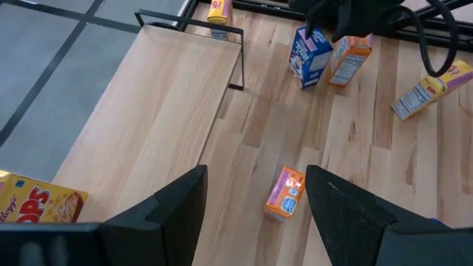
Sideways distance, fingertips to the small blue cardboard cereal box at (311,52)?
[A] right by 127 mm [B] left by 127 mm
A
where's the yellow cereal box at (37,202) from the tool tip, lateral vertical and depth
[A] left by 230 mm / up by 102 mm / forward by 121 mm [B] right by 230 mm / up by 102 mm / forward by 121 mm [C] right by 230 mm / down by 102 mm / forward by 121 mm [D] left by 230 mm / down by 102 mm / forward by 121 mm
D
State whether the orange cereal box at (288,189) appears left or right of the gripper.
[A] left [B] right
B
What vertical jog, in the tool frame, puts the fingertips in line with the small blue cardboard cereal box at (311,52)?
[A] up by 49 mm [B] down by 49 mm
A
